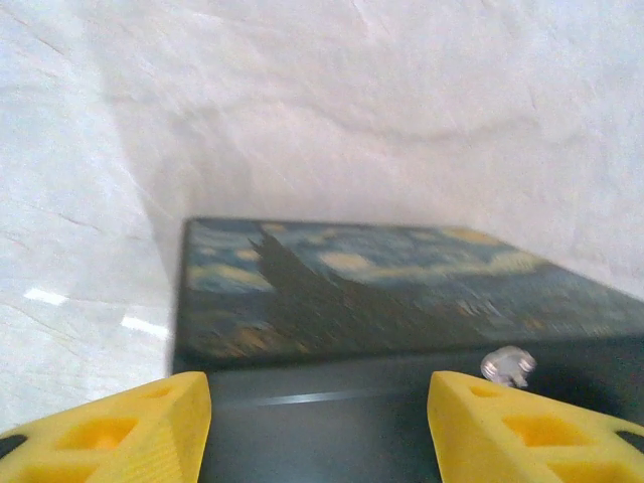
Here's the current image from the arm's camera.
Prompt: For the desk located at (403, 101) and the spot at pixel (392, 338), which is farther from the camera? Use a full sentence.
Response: Between the desk located at (403, 101) and the spot at pixel (392, 338), the one lying at greater depth is the desk located at (403, 101).

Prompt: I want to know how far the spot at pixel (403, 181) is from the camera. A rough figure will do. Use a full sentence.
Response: The spot at pixel (403, 181) is at a depth of 31 centimeters.

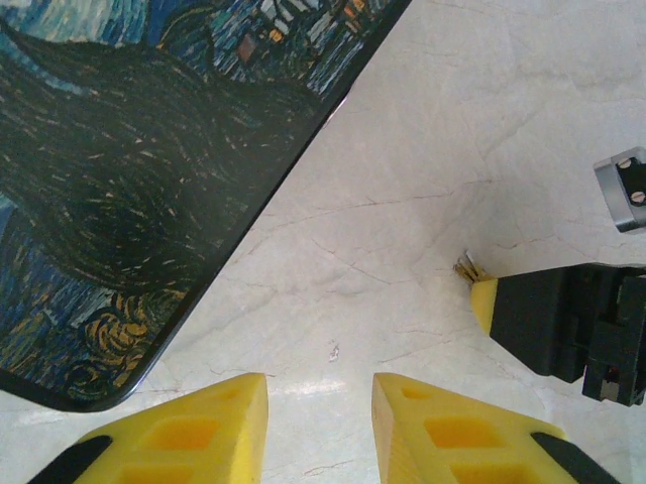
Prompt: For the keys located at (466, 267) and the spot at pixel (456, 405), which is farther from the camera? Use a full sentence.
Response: Between the keys located at (466, 267) and the spot at pixel (456, 405), the one lying at greater depth is the keys located at (466, 267).

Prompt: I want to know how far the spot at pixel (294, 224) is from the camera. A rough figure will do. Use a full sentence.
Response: The spot at pixel (294, 224) is at a depth of 22 centimeters.

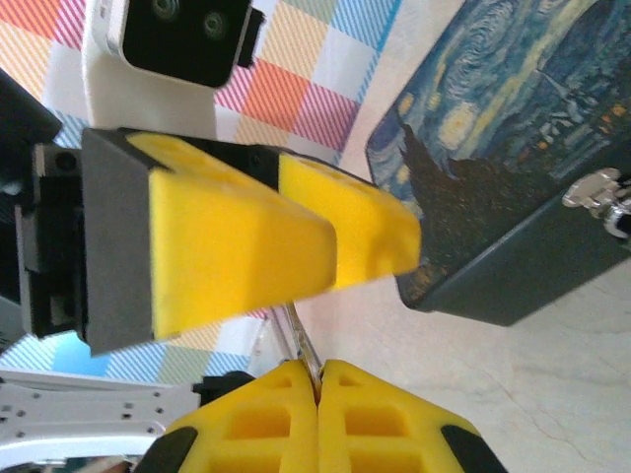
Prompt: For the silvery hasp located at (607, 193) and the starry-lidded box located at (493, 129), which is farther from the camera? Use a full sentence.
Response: Between the silvery hasp located at (607, 193) and the starry-lidded box located at (493, 129), the one lying at greater depth is the starry-lidded box.

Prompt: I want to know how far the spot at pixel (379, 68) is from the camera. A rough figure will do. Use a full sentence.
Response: The spot at pixel (379, 68) is at a depth of 57 centimeters.

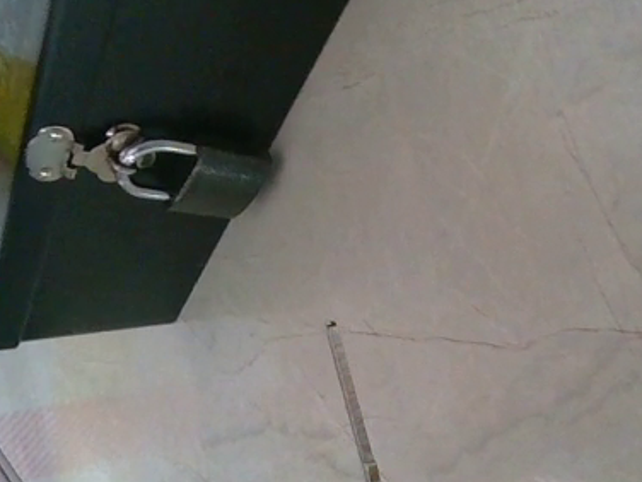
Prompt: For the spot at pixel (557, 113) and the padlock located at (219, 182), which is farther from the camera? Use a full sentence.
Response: Between the spot at pixel (557, 113) and the padlock located at (219, 182), the one lying at greater depth is the padlock located at (219, 182).

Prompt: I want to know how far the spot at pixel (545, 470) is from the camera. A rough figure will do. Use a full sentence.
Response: The spot at pixel (545, 470) is at a depth of 16 centimeters.

